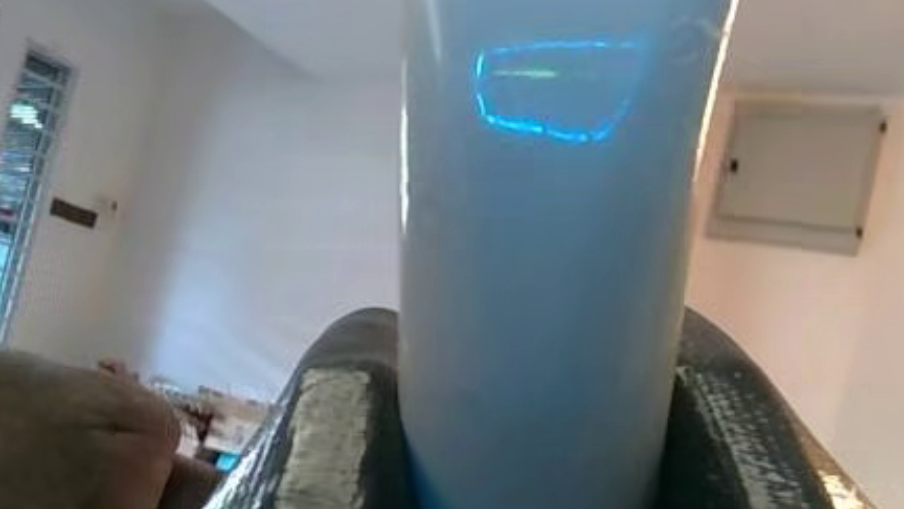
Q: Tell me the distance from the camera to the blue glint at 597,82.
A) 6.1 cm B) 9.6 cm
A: A
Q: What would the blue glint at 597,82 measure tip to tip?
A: 1.2 cm
